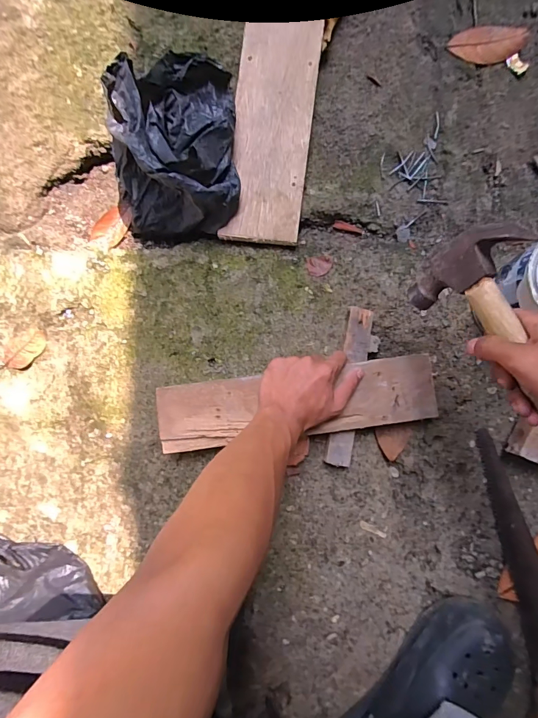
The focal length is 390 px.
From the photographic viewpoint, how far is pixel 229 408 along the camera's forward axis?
495mm

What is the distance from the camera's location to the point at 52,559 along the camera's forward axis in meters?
0.518

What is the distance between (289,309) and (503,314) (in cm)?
26.9

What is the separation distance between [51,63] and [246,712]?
3.155ft

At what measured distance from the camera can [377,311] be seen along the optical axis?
54.2 centimetres

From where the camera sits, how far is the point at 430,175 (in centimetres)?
55.1

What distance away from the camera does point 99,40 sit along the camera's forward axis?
0.583m

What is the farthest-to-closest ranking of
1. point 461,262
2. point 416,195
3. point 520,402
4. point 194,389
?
point 416,195 > point 194,389 > point 461,262 > point 520,402

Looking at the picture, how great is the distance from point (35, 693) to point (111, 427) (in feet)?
1.330

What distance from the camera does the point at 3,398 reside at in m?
0.549

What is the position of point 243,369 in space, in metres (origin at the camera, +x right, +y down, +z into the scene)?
(-0.035, 0.015, 0.539)

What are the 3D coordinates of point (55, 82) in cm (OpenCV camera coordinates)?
(-31.8, -41.1, 58.1)

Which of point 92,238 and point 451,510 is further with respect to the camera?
point 92,238

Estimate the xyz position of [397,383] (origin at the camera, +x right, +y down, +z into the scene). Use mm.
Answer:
(165, 32, 500)

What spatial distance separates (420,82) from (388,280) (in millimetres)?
291

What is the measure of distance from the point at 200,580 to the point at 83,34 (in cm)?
74.9

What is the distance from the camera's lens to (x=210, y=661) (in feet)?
0.614

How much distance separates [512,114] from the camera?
1.781 ft

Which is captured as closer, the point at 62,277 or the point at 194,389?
the point at 194,389

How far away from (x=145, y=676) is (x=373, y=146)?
0.623m

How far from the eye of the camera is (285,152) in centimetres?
54.1

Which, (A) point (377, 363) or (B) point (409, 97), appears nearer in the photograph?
(A) point (377, 363)

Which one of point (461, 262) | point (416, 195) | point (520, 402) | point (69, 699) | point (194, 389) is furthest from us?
point (416, 195)
